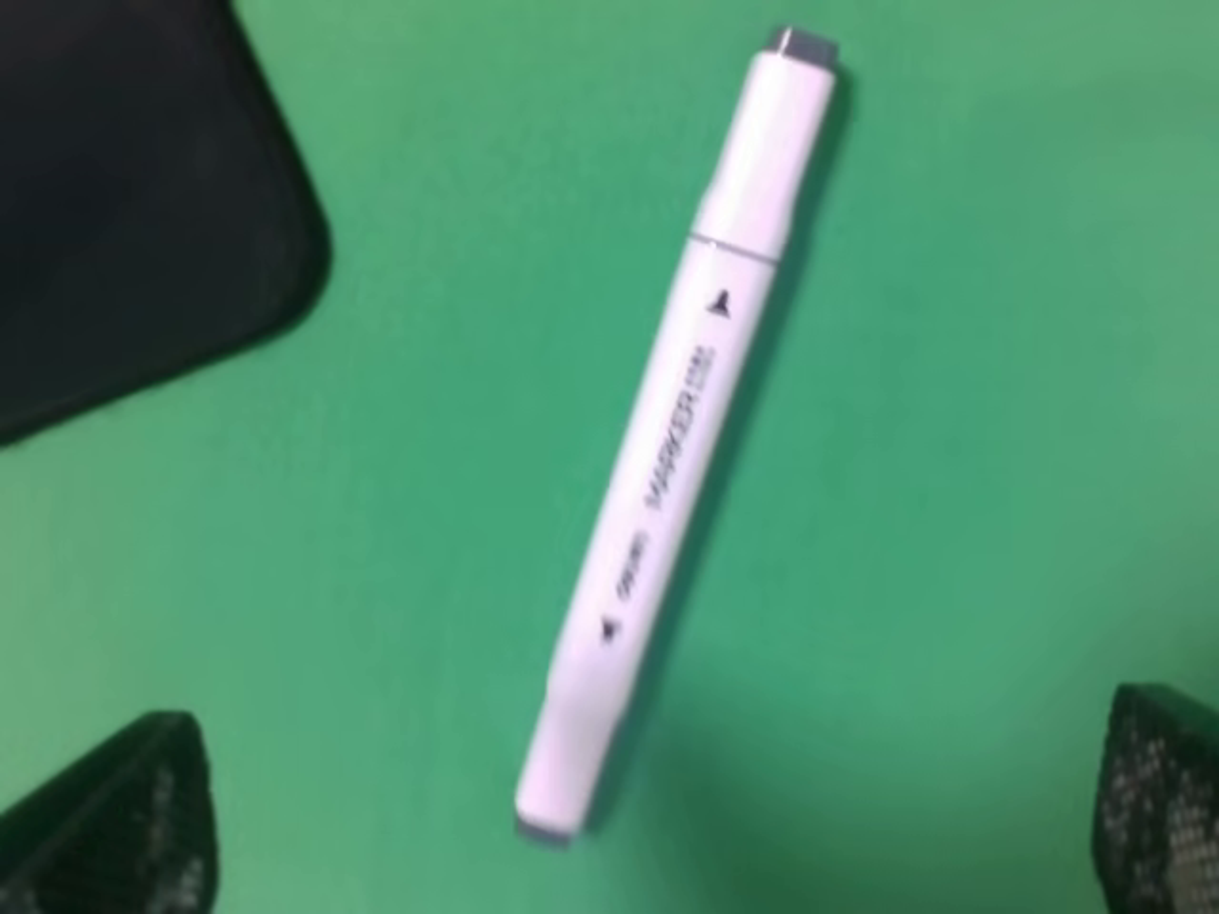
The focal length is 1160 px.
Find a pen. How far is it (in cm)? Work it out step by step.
Pixel: (738, 237)
Edges: (631, 421), (712, 448)
Apparent size = √((712 - 631)² + (448 - 421)²) = 85 px
Actual size ≈ 1.5 cm
Depth = focal length · actual size / apparent size = 1160 · 1.5 / 85 = 20.5 cm
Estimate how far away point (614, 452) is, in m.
0.221
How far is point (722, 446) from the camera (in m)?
0.221
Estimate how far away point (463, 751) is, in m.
0.232
